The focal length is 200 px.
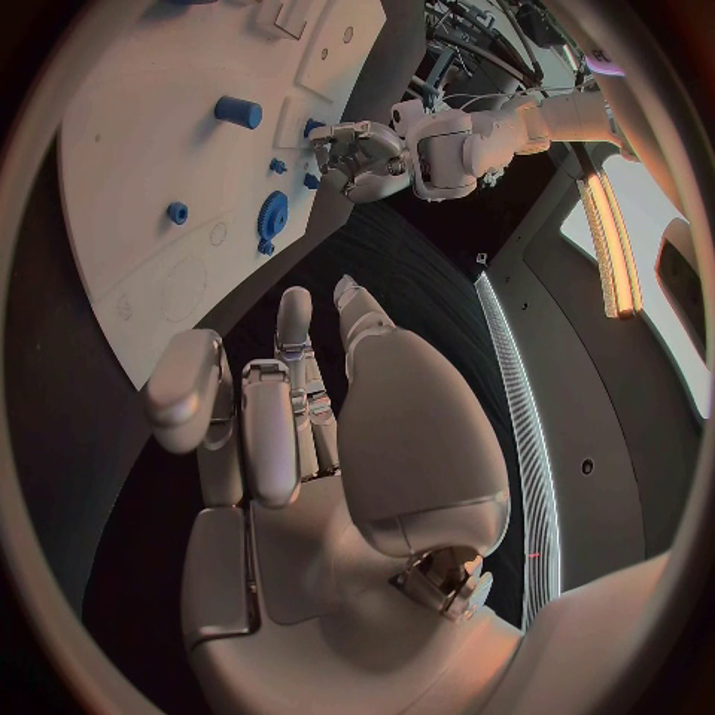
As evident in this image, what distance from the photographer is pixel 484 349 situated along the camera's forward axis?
1.643 meters

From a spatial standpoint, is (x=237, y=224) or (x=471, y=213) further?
(x=471, y=213)

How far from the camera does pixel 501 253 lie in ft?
7.669

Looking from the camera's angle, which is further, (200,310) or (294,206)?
(294,206)

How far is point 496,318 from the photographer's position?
1897mm

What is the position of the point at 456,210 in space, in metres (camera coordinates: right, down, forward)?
(1.450, -1.622, 2.287)

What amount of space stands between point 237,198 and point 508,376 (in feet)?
6.611

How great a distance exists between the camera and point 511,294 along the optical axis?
1.844 metres

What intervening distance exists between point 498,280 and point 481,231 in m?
0.649

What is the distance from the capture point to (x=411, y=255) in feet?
6.216

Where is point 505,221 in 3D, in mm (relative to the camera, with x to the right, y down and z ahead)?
(2272, -1607, 2195)

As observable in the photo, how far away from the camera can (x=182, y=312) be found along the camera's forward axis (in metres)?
0.176

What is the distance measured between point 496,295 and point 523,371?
3.679ft

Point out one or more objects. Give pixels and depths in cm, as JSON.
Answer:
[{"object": "knob", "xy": [273, 216], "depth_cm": 24.1}]

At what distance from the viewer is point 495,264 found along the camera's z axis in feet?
7.830

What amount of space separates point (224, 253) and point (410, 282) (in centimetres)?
156.6

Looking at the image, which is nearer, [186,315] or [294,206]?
[186,315]

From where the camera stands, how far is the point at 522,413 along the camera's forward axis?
119.6 centimetres
